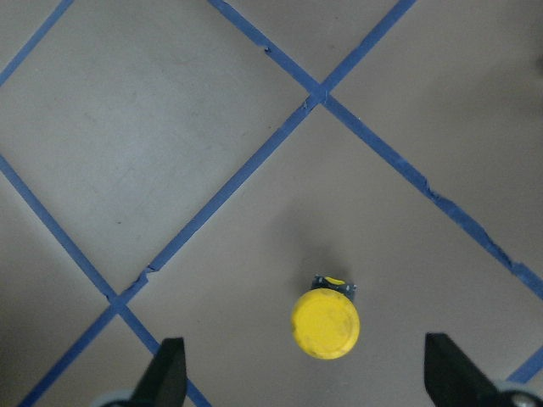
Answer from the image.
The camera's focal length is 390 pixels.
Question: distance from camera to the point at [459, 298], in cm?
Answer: 27.7 centimetres

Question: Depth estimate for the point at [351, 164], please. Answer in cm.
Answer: 30.1 centimetres

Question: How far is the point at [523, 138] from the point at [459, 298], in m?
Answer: 0.121 metres

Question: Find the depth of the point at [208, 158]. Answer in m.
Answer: 0.326 metres

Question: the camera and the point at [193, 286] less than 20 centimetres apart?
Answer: nope

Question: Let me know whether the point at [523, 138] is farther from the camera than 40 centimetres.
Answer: nope

